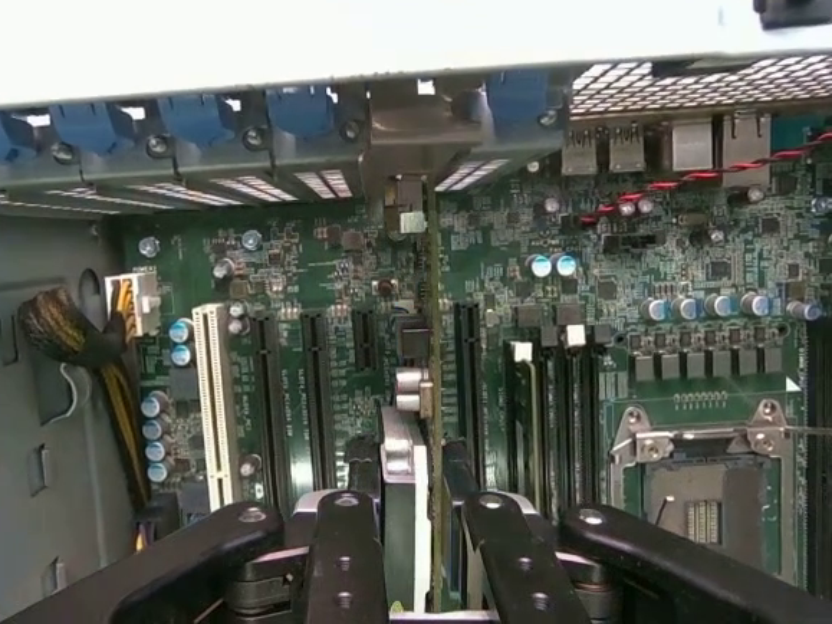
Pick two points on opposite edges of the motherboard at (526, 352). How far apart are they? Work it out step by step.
Actual size ≈ 27.6 cm
Endpoints: (138, 352), (812, 352)
Size in the image = 812 - 138 = 674 px
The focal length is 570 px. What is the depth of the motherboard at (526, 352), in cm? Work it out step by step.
Depth = focal length * actual size / size in the image = 570 * 27.6 / 674 = 23.3 cm
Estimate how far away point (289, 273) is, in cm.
22.8
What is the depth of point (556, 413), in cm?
23.0
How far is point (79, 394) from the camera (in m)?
0.19
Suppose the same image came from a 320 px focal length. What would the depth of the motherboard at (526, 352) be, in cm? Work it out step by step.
Depth = focal length * actual size / size in the image = 320 * 27.6 / 674 = 13.1 cm
